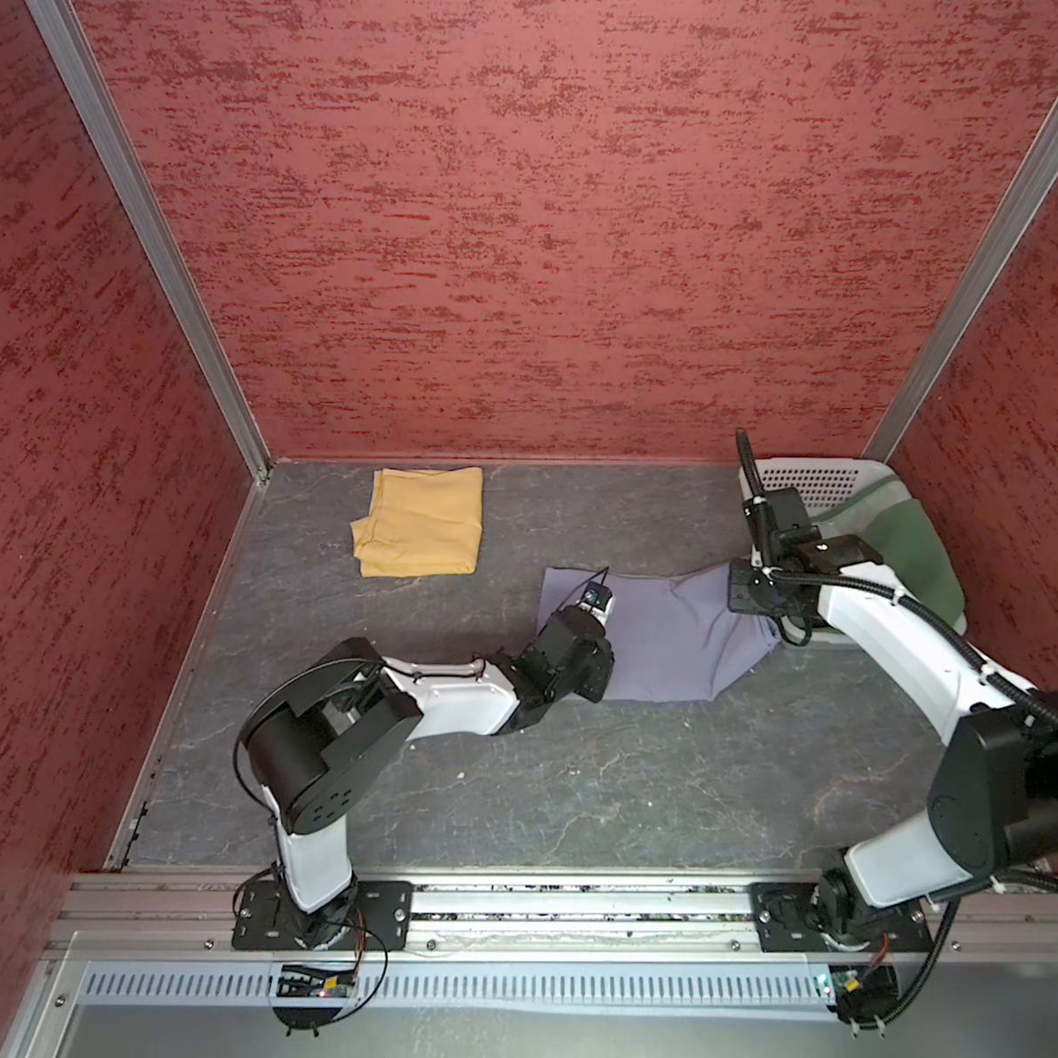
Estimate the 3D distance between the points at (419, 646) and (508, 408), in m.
0.462
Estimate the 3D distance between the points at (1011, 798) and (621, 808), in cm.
49.1
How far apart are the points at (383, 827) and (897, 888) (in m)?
0.582
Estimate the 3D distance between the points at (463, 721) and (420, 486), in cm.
64.1
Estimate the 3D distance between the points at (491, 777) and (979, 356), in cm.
97.5
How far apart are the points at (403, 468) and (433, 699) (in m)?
0.755
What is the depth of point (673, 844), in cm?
81.3
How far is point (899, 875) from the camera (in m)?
0.592
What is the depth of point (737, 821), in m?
0.833
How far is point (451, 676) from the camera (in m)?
0.591
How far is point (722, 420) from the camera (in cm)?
120.7
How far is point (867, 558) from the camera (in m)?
0.622
